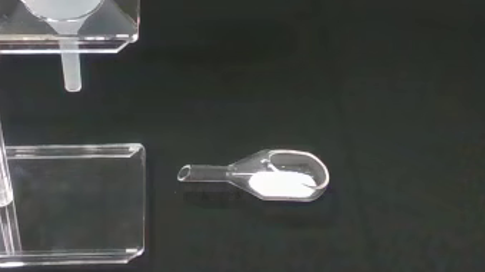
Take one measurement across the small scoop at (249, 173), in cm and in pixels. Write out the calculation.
True size ≈ 10.5 cm
Opposite edges: (179, 171), (328, 177)
Size in the image = √((328 − 179)² + (177 − 171)²) = 149 px
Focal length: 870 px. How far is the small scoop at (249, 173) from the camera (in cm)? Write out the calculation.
Distance = focal length × true size ÷ size in the image = 870 × 10.5 ÷ 149 = 61.3 cm
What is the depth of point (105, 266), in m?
0.570
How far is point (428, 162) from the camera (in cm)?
64.7
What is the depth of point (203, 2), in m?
0.784
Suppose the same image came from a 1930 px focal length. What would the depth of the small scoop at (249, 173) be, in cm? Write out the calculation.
Distance = focal length × true size ÷ size in the image = 1930 × 10.5 ÷ 149 = 136.0 cm
